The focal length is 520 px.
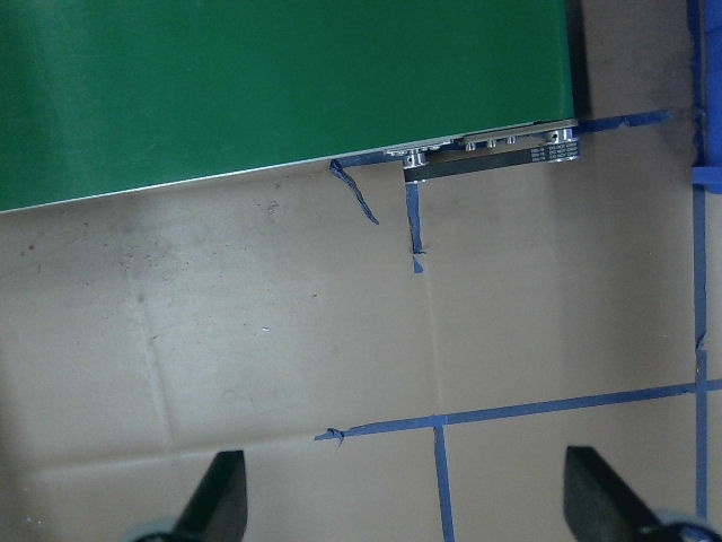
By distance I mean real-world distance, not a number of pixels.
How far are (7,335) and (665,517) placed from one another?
2.064ft

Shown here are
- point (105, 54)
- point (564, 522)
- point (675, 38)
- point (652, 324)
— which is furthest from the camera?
point (564, 522)

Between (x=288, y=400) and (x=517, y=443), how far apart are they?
0.213m

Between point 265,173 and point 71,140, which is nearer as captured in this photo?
point 71,140

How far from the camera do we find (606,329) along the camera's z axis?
0.461 m

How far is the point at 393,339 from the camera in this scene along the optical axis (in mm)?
465

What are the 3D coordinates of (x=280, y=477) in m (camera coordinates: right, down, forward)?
(-0.077, 0.192, 0.489)

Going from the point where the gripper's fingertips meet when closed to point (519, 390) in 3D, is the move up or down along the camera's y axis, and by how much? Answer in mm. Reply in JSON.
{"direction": "down", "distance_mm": 49}

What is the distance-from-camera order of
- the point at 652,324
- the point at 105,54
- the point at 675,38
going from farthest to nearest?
the point at 652,324
the point at 675,38
the point at 105,54

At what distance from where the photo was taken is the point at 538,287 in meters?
0.455

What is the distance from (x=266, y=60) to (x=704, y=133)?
0.354 metres

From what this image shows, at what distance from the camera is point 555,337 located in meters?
0.462

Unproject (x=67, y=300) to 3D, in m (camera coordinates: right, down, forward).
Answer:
(-0.260, 0.026, 0.460)

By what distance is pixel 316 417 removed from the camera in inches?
18.84

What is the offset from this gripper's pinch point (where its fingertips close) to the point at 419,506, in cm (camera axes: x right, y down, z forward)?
(4.1, 16.3, 33.3)

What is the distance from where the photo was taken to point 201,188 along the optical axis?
443mm

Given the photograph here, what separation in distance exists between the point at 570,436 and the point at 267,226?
331mm

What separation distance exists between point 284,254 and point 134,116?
15.7cm

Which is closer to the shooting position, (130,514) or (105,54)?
(105,54)

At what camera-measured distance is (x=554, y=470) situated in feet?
1.591

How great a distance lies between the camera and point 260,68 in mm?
356

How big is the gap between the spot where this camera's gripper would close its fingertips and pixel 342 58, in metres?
0.281

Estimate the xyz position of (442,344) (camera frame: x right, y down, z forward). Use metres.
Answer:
(0.070, 0.065, 0.465)

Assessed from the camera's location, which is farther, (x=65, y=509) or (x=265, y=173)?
(x=65, y=509)

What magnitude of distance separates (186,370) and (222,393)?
38 millimetres

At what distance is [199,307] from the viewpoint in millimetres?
461

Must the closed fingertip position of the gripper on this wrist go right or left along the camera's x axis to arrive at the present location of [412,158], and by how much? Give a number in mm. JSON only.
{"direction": "right", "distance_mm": 25}
